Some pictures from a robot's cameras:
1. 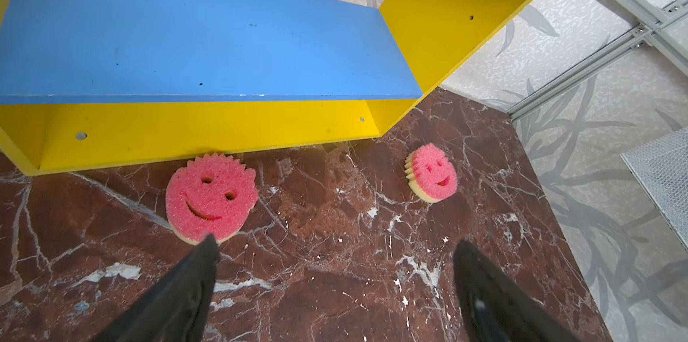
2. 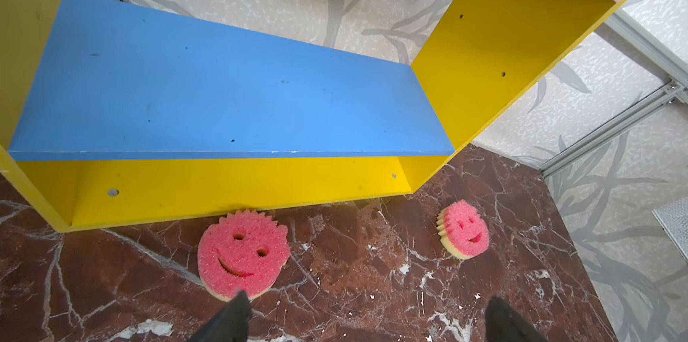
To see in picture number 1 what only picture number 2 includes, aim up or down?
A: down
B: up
B: up
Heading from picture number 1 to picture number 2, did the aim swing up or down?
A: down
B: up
B: up
